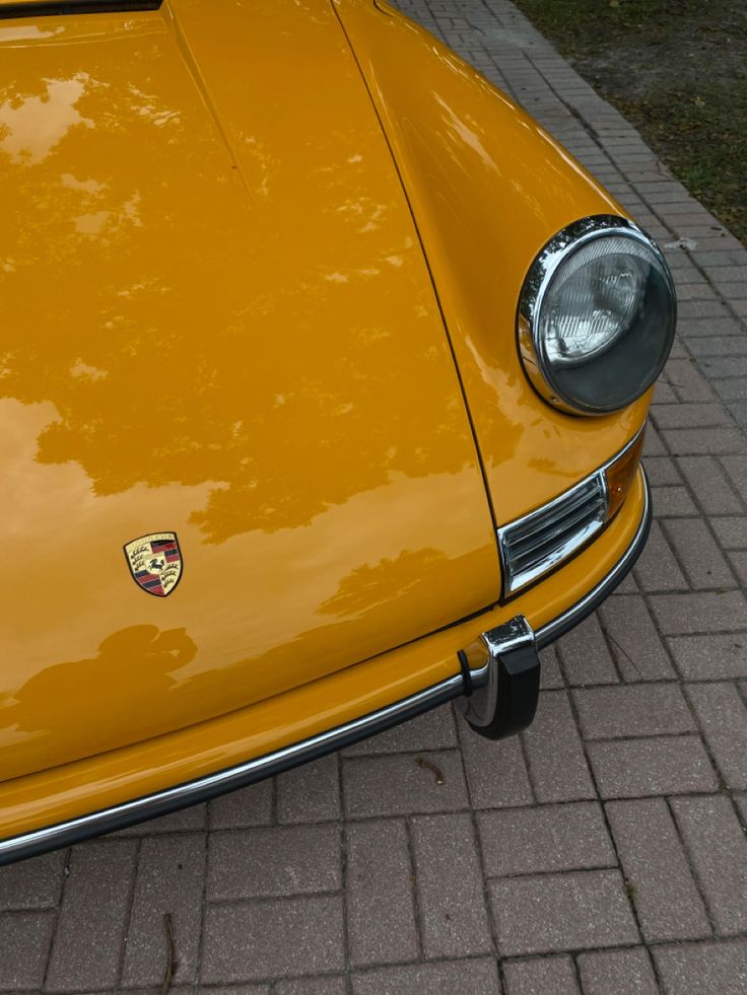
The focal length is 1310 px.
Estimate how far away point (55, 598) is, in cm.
129.0
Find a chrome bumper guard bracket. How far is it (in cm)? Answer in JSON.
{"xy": [503, 681], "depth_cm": 141.5}
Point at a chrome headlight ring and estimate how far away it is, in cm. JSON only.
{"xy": [624, 345], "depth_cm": 149.2}
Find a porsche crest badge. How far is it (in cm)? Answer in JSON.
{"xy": [155, 562], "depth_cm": 131.4}
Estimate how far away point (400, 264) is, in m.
1.511
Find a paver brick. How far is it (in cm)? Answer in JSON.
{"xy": [162, 898], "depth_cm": 158.8}
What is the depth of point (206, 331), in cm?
143.7
